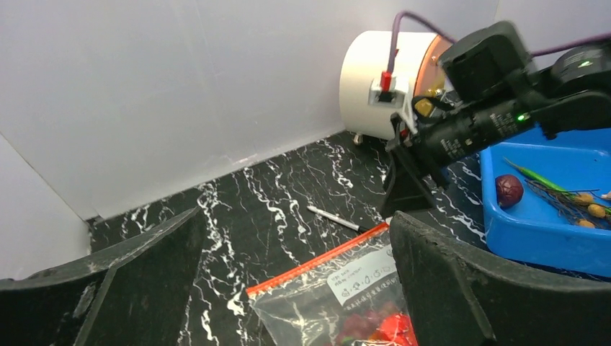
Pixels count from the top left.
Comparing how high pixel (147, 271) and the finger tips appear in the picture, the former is lower.
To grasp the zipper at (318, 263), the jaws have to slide right.
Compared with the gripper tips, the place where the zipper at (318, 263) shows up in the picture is lower.
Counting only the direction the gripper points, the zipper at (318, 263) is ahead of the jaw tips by 6 in.
